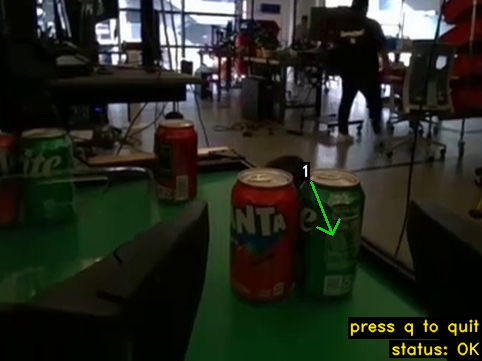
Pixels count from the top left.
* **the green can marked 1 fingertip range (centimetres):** 29.7
